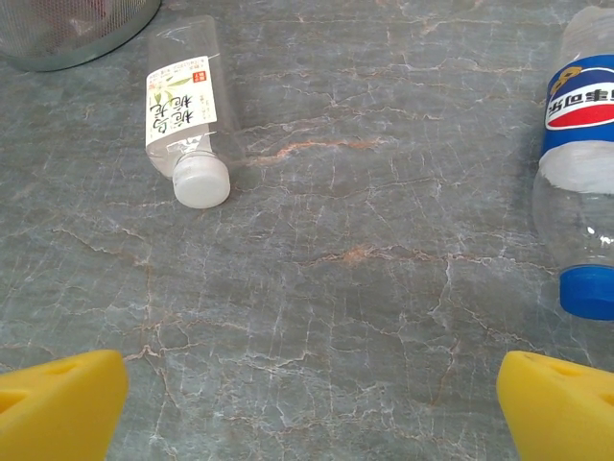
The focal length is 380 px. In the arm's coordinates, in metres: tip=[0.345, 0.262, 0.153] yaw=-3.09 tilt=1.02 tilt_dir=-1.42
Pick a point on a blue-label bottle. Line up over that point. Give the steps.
Blue-label bottle: pixel (580, 183)
Where the gripper would land: (350, 420)
Error right in the image ≈ 0.139 m
Error up in the image ≈ 0.110 m
Image right, in the arm's axes = (cos(yaw), sin(yaw)) = (cos(-3.09), sin(-3.09)) = (-0.999, -0.052)
Image up, in the arm's axes = (-sin(yaw), cos(yaw)) = (0.052, -0.999)
Move = error right × image right + error up × image up = 0.139 × (-0.999, -0.052) + 0.110 × (0.052, -0.999) = (-0.133, -0.117) m
New position = tip + move = (0.345, 0.262) + (-0.133, -0.117) = (0.212, 0.145) m
Distance to move = √((-0.133)² + (-0.117)²) = 0.177 m
Lined up already (within 0.02 m)? 0.177 ≥ 0.02, so no
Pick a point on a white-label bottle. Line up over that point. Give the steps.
White-label bottle: pixel (183, 107)
Where the gripper would land: (350, 420)
Error right in the image ≈ -0.110 m
Error up in the image ≈ 0.209 m
Image right, in the arm's axes = (cos(yaw), sin(yaw)) = (cos(-3.09), sin(-3.09)) = (-0.999, -0.052)
Image up, in the arm's axes = (-sin(yaw), cos(yaw)) = (0.052, -0.999)
Move = error right × image right + error up × image up = -0.110 × (-0.999, -0.052) + 0.209 × (0.052, -0.999) = (0.121, -0.203) m
New position = tip + move = (0.345, 0.262) + (0.121, -0.203) = (0.466, 0.059) m
Distance to move = √(0.121² + (-0.203)²) = 0.236 m
Lined up already (within 0.02 m)? 0.236 ≥ 0.02, so no
